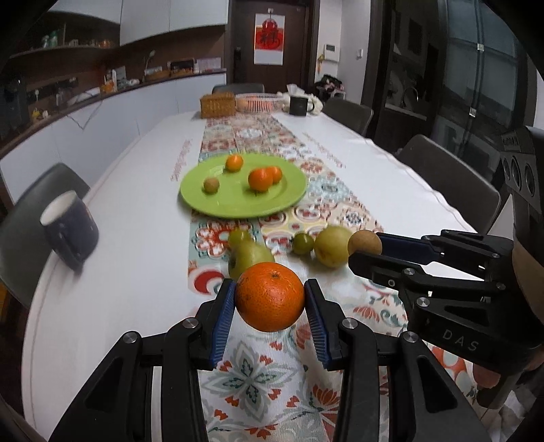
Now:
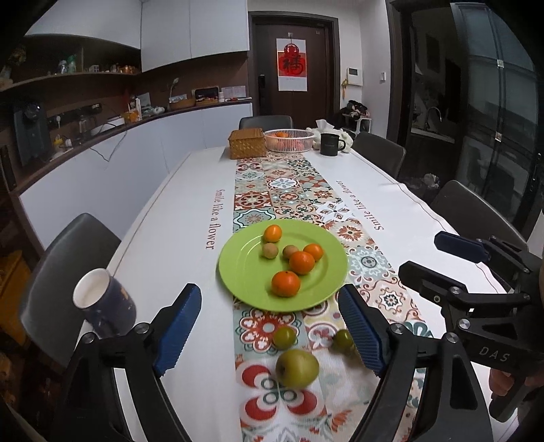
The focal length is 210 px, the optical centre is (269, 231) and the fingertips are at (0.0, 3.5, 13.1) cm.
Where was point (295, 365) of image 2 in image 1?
[246, 250]
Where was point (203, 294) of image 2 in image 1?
[163, 214]
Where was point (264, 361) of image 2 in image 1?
[218, 266]
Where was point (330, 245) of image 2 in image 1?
[289, 170]
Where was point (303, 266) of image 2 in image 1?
[261, 180]
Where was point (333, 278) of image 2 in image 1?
[291, 193]
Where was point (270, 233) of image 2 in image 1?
[232, 161]
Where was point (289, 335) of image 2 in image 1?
[244, 236]
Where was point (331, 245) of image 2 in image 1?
[290, 170]
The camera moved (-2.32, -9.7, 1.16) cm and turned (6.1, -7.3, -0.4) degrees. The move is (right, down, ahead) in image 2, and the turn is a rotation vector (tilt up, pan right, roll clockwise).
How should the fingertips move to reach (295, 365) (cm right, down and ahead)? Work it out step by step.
Match in image 1: (246, 250)
Lens distortion: too large to triangulate
Depth by eye: about 18.0 cm
Right of the camera: about 2.6 cm
Down from the camera: about 13.7 cm
From the fingertips = (right, down, depth) - fingertips = (2.6, 13.7, 18.0) - (0.0, 3.5, 13.1) = (2.6, 10.2, 4.9) cm
Would the fingertips close on that exact spot? no
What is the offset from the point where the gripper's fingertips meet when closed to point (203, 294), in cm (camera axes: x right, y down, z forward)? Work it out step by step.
Match in image 1: (163, 214)
Lens distortion: too large to triangulate
Depth by eye: about 31.3 cm
Right of the camera: about -10.6 cm
Down from the camera: about 10.2 cm
From the fingertips = (right, down, depth) - fingertips = (-10.6, 10.2, 31.3) - (0.0, 3.5, 13.1) = (-10.6, 6.7, 18.2) cm
Would the fingertips close on that exact spot? no
